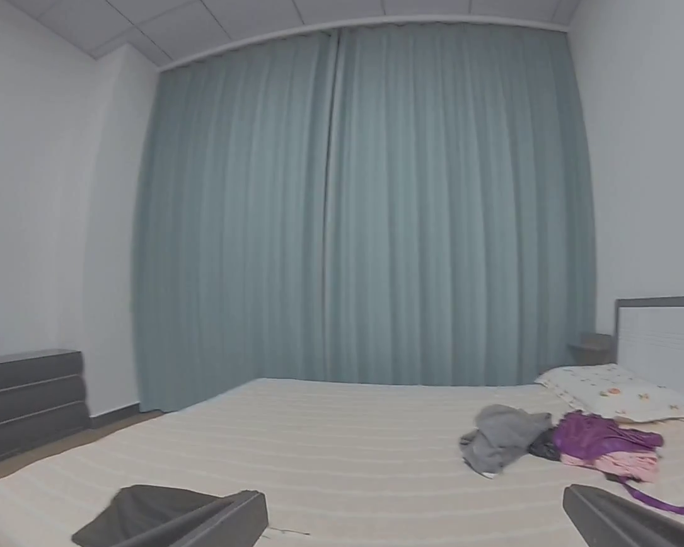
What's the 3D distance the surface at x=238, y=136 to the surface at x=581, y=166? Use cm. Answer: about 231.8 cm
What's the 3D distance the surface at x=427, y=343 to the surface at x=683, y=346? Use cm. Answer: about 131.2 cm
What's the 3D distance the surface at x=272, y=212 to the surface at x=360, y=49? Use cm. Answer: about 132.4 cm
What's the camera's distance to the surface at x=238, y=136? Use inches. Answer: about 91.4 in
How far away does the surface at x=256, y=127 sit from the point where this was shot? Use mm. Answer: about 2289 mm
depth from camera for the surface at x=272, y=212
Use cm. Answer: about 216.4 cm
